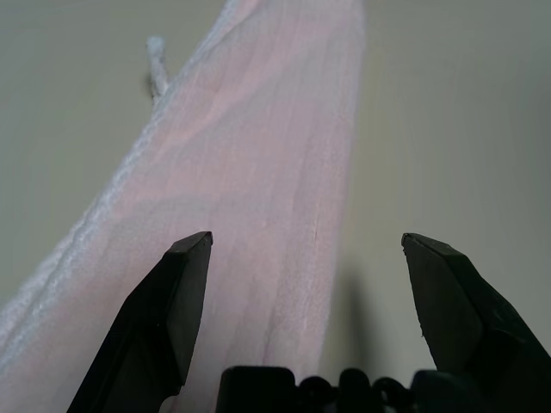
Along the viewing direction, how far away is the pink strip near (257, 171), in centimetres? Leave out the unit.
17.9
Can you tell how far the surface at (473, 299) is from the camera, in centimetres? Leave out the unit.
7.9
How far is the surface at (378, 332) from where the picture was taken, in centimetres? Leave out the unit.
14.4
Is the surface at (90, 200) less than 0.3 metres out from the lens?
Yes.
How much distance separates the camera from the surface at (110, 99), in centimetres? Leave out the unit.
20.7
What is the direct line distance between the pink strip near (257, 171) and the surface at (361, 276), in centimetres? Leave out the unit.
7.4
